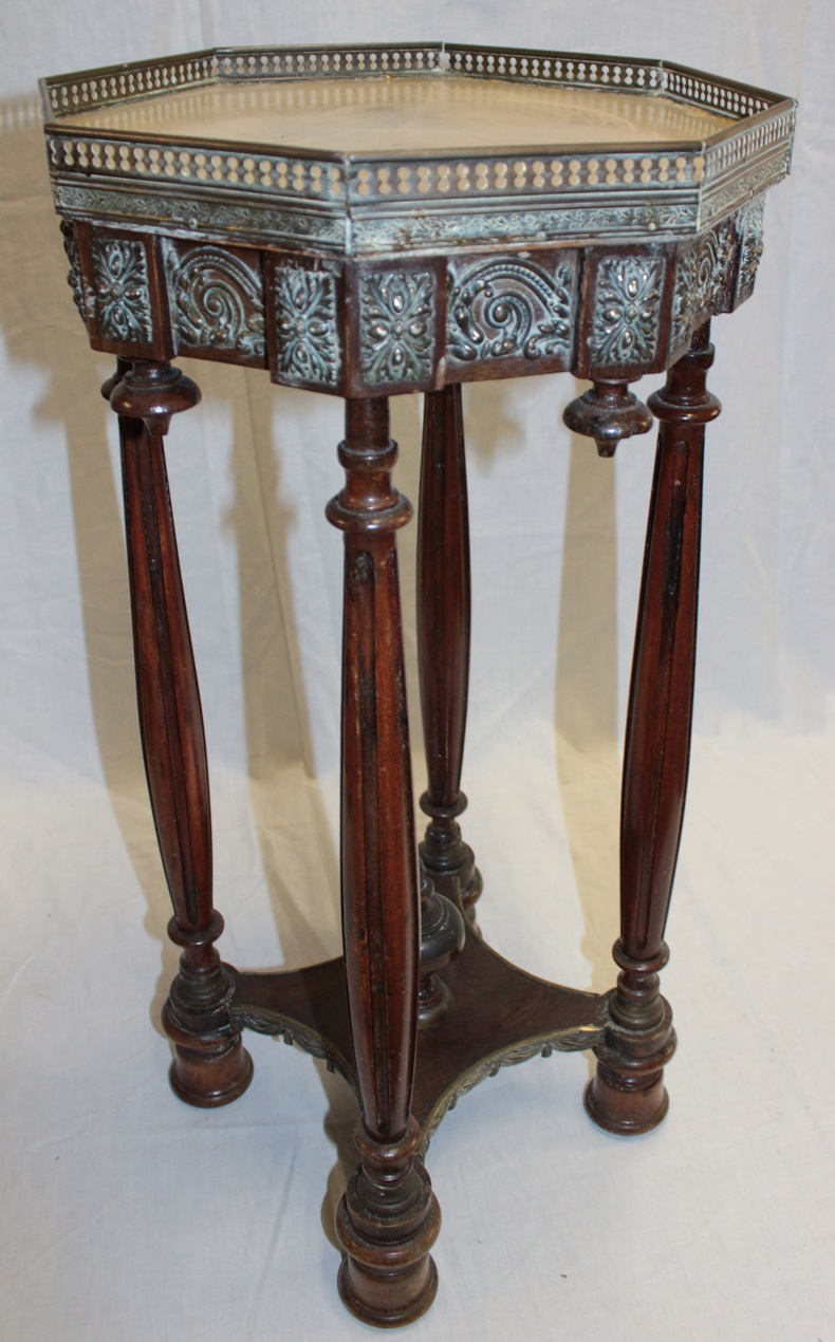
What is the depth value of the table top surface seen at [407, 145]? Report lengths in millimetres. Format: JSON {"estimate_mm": 1247}
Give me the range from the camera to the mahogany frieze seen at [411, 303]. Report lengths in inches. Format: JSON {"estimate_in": 45.8}
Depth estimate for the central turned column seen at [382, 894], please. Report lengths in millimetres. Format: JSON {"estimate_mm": 1313}
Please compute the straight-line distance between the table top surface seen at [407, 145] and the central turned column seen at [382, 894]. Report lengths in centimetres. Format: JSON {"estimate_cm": 43.6}
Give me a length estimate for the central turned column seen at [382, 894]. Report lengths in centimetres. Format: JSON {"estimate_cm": 55.1}
